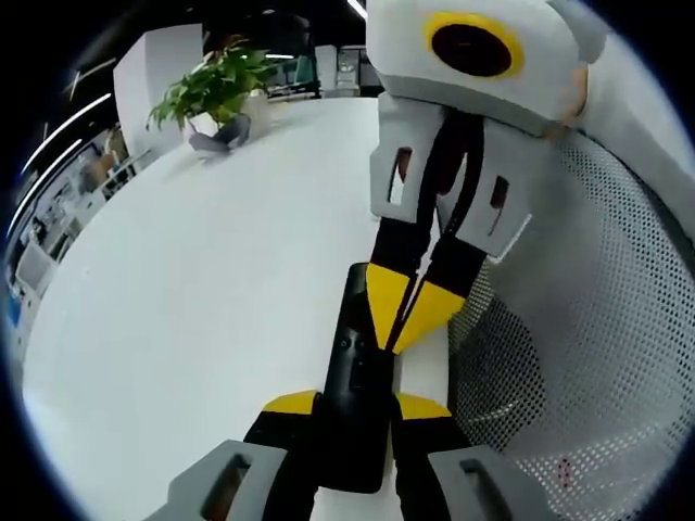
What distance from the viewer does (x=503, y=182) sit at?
8.3cm

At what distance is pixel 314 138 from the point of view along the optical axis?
1.460 feet

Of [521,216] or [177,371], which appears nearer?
[521,216]

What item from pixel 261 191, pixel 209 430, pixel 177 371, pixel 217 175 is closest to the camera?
pixel 209 430

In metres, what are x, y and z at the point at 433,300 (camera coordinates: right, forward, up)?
(0.036, 0.108, -0.009)

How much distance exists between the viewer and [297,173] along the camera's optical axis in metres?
0.317

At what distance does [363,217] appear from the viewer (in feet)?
0.779

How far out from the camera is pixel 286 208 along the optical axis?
252 millimetres

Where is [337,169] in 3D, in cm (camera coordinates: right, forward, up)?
(-3.5, 31.9, 16.9)

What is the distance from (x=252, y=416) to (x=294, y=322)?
74 mm

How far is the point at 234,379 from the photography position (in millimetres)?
131

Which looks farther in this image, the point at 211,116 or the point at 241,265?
the point at 211,116

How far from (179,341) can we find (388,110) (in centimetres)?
21.8

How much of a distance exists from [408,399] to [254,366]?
10.5cm

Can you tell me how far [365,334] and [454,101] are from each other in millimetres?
137

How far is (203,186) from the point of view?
323mm

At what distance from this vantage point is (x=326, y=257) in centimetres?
20.1
